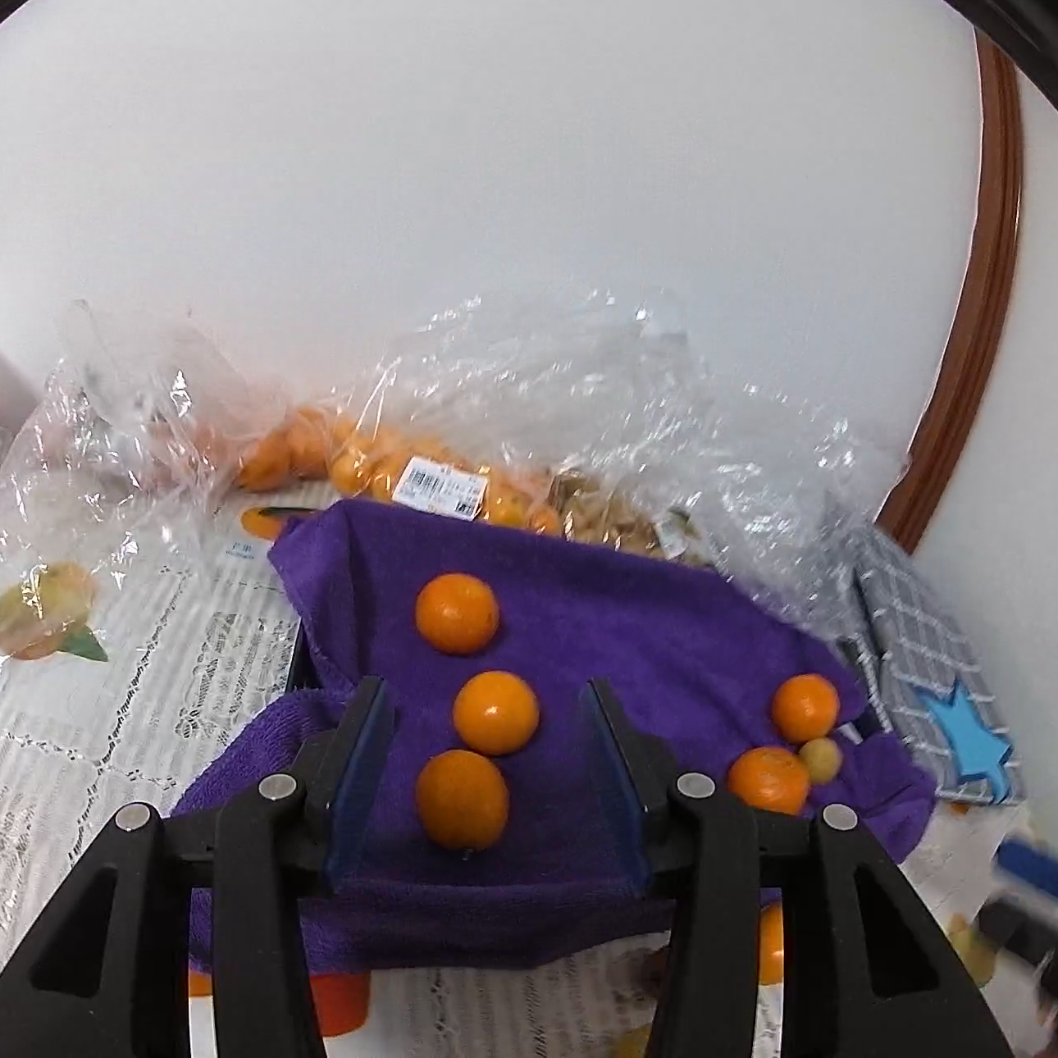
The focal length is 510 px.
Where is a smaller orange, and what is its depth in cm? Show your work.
Location: (495, 708)
Endpoints: (453, 713), (539, 713)
Span in pixels = 539 - 453 = 86 px
True span: about 3.4 cm
Distance from the camera = focal length * true span / span in pixels = 510 * 3.4 / 86 = 20.2 cm
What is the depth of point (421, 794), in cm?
15.3
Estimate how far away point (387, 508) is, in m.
0.274
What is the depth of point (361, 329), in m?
0.378
